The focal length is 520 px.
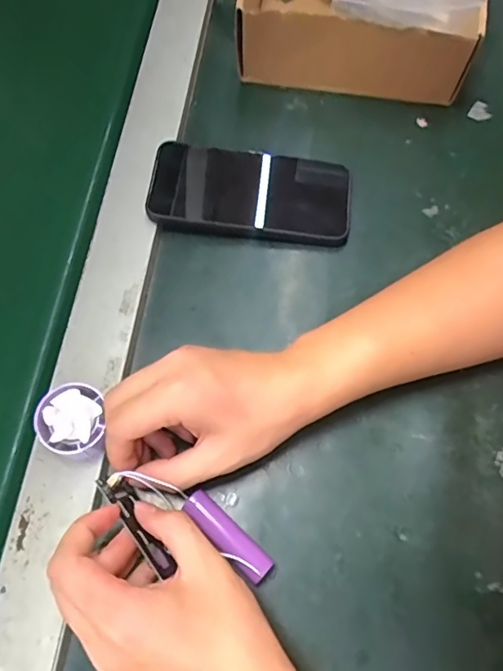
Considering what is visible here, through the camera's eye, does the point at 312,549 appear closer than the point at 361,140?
Yes

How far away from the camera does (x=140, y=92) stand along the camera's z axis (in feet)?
1.51

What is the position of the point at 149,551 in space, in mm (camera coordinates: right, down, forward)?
(-60, 127, 308)

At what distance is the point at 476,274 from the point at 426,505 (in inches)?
6.23

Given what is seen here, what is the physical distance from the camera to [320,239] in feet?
1.36

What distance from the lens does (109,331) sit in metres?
0.38

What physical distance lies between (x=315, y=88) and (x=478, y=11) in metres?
0.14

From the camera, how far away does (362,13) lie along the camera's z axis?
0.41 meters

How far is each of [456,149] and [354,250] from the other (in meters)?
0.14

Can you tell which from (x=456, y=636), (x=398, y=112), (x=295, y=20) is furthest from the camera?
(x=398, y=112)

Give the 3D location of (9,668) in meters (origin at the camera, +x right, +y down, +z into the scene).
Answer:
(-0.141, 0.194, 0.305)

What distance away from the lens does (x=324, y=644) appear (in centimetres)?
31.6

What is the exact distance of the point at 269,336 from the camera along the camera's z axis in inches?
16.02

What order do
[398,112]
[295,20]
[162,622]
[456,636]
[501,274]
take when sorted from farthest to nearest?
[398,112], [295,20], [501,274], [456,636], [162,622]

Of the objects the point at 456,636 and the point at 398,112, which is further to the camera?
the point at 398,112

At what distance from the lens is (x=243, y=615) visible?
274 millimetres

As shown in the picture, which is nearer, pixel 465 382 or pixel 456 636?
pixel 456 636

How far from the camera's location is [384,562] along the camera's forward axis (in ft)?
1.09

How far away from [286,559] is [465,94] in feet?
1.36

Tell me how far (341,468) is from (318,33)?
0.35 metres

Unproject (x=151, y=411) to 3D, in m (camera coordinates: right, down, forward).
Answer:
(-0.058, 0.044, 0.301)

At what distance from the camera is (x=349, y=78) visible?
46.3 cm

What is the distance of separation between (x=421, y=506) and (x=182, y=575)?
0.17 m
